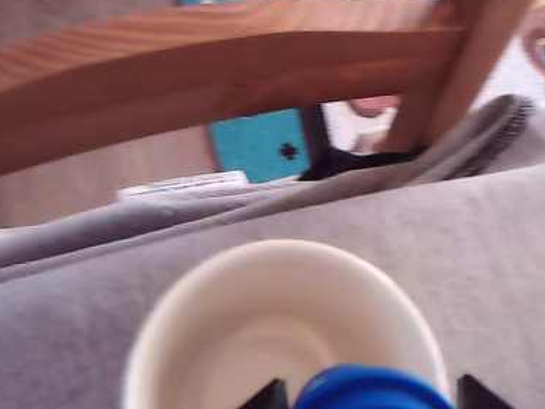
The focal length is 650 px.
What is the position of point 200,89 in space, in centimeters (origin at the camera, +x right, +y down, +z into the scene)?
(-3.0, -4.8, 28.4)

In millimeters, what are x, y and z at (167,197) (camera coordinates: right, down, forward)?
(-55, -3, 357)

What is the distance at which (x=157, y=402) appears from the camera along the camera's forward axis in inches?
6.62

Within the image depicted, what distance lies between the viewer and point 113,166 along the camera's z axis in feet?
2.782

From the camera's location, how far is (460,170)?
29.3 cm

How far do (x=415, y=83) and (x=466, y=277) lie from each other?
10.7 centimetres

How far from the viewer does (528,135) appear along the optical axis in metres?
0.294

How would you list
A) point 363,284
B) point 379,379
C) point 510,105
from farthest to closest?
point 510,105 → point 363,284 → point 379,379

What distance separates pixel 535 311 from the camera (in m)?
0.249

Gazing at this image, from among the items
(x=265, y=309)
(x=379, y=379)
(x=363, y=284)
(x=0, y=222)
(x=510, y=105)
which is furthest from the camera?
(x=0, y=222)

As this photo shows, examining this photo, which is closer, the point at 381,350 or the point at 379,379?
the point at 379,379

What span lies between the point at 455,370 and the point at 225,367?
8.7 cm

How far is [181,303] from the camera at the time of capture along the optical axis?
165 mm

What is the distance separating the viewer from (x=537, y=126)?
0.970 ft

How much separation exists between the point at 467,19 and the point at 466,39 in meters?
0.011

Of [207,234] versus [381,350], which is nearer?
[381,350]

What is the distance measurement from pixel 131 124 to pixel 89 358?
109 millimetres

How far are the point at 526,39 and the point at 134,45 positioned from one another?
2.696 ft

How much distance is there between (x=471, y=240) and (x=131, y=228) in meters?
0.169

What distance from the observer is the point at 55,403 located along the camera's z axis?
0.724 ft

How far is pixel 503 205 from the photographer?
0.261 meters

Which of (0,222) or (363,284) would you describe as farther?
(0,222)

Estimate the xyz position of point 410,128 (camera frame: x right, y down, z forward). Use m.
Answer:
(0.076, -0.042, 0.360)
